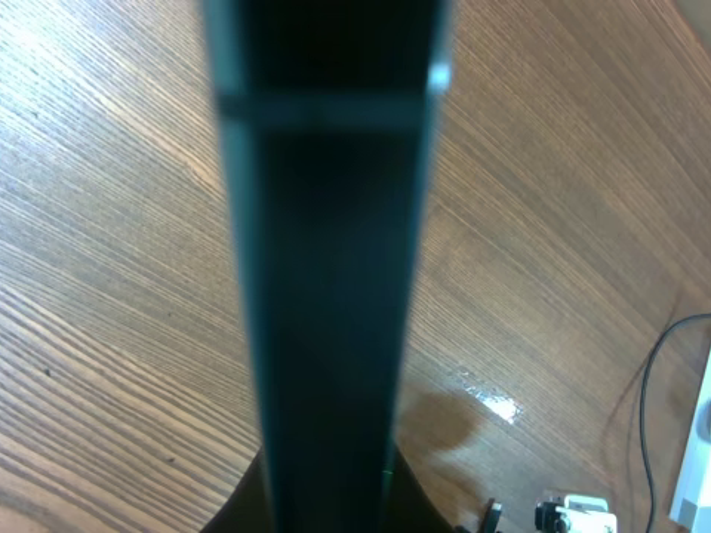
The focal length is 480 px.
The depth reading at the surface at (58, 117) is 0.29 m.
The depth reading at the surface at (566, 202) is 0.43 m.
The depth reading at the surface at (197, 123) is 0.32 m.
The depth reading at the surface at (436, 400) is 0.41 m.
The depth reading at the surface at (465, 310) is 0.41 m.
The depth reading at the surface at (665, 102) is 0.46 m.
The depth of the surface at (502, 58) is 0.39 m.
